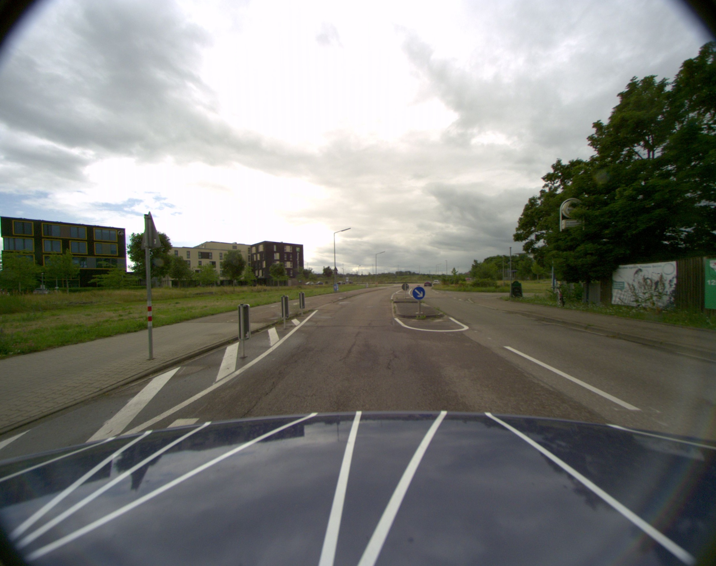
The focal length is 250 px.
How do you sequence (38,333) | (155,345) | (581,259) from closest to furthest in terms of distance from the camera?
(155,345)
(38,333)
(581,259)

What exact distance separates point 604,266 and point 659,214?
2.69m

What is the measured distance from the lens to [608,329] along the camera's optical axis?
308 inches

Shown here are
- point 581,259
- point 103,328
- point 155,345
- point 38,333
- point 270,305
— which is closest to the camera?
point 155,345

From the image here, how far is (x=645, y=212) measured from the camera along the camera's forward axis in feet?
30.7

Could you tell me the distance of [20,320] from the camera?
12794mm

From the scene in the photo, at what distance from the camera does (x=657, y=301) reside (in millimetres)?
9055

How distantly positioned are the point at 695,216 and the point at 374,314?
43.2 feet

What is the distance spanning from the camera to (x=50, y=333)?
329 inches

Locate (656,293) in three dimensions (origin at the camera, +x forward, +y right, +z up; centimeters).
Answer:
(892, 1053, -26)

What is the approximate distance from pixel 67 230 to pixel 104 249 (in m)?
6.79

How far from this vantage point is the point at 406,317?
10.8 m

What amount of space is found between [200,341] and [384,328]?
576cm

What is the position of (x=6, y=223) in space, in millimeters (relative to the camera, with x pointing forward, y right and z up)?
(50711, -71168, 12560)

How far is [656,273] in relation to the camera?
29.9 feet

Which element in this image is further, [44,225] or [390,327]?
[44,225]

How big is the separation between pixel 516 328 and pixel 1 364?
13416mm

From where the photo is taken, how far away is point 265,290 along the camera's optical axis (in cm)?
4391

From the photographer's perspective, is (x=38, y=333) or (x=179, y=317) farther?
(x=179, y=317)

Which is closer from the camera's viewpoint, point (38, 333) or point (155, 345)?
point (155, 345)

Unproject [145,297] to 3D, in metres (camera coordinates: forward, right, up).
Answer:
(24.61, -20.96, -1.17)

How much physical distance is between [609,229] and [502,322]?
6159mm

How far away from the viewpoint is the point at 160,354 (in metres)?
5.93
